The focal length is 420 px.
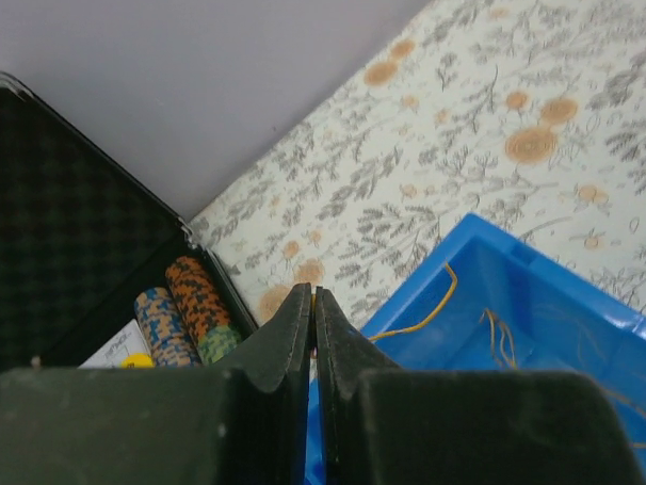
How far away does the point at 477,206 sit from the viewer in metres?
0.349

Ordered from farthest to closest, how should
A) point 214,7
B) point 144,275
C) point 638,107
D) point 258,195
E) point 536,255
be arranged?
point 258,195 → point 144,275 → point 214,7 → point 638,107 → point 536,255

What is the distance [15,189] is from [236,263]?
0.201 meters

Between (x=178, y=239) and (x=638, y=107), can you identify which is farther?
(x=178, y=239)

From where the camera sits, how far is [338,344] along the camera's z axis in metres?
0.090

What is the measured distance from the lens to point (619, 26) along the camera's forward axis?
37.3cm

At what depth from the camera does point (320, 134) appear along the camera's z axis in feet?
1.559

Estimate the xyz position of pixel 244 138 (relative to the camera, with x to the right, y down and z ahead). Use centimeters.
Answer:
(-9.1, -12.1, 48.3)

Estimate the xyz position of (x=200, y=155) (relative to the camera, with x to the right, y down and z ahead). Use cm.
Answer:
(-13.6, -9.8, 46.6)

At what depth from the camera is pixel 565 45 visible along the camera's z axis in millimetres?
389

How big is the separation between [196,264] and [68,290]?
13.1 centimetres

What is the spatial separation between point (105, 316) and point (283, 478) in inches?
16.71

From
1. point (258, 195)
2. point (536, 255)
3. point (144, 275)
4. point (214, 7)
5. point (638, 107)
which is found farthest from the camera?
point (258, 195)

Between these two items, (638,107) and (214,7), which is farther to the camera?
(214,7)

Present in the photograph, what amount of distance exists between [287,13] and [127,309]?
1.130ft

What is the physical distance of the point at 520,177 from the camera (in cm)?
34.4

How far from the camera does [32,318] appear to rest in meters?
0.402

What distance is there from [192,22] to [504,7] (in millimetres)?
325

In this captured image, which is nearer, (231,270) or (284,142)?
(231,270)

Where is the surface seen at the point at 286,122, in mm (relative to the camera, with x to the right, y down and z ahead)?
(-44, -144, 501)

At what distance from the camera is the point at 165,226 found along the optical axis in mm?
417

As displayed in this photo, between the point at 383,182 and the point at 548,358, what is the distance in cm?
20.8

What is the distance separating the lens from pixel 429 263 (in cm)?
21.9
